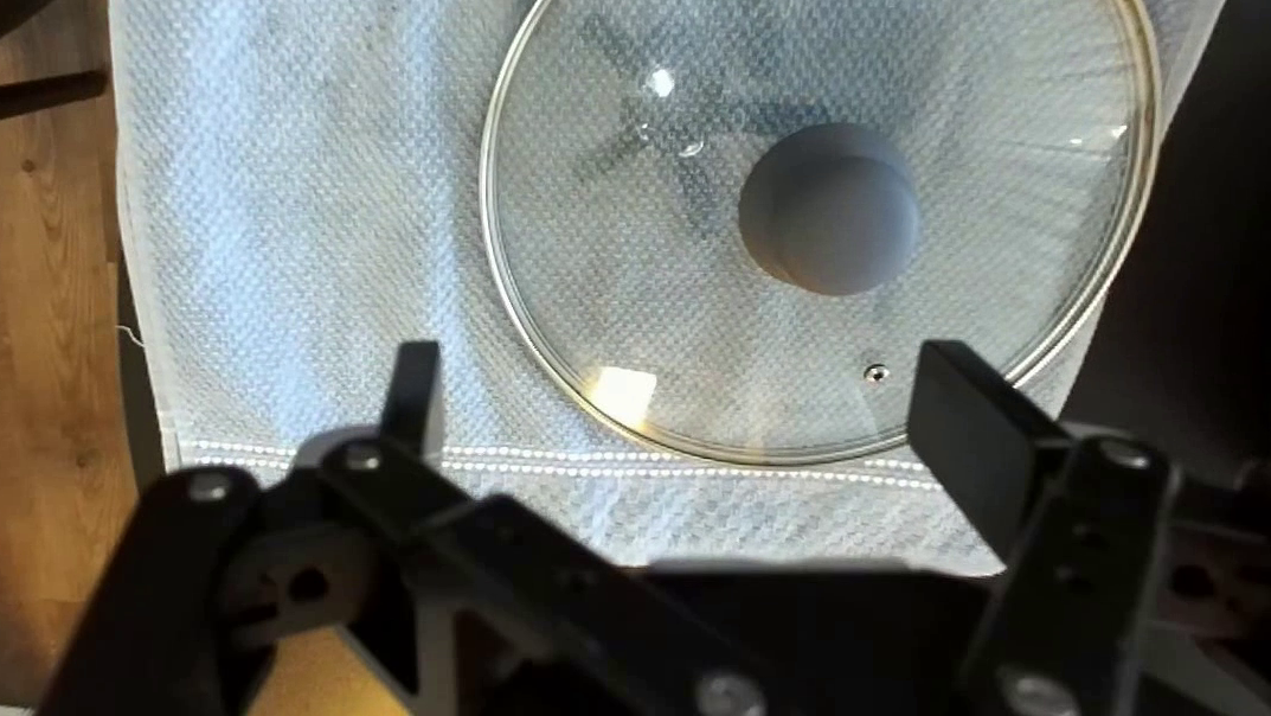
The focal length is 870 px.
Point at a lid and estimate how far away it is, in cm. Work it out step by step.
Position in the image: (821, 133)
Endpoints: (482, 163), (1153, 163)
Apparent span = 1153 − 482 = 671 px
Actual span ≈ 26.6 cm
Depth = focal length × actual span / apparent span = 870 × 26.6 / 671 = 34.5 cm
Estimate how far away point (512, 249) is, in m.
0.374
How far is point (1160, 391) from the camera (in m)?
0.392
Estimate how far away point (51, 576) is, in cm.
151.9
